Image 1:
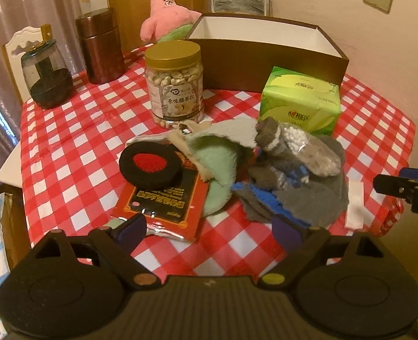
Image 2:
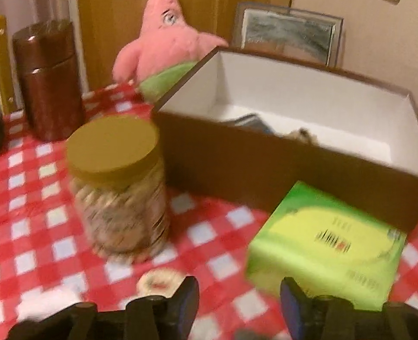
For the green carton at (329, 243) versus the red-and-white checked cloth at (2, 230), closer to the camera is the green carton.
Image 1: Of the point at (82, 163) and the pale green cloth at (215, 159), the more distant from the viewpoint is the point at (82, 163).
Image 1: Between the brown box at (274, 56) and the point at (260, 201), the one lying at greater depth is the brown box at (274, 56).
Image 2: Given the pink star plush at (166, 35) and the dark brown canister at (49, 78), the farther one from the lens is the pink star plush.
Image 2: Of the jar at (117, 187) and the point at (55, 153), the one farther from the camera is the point at (55, 153).
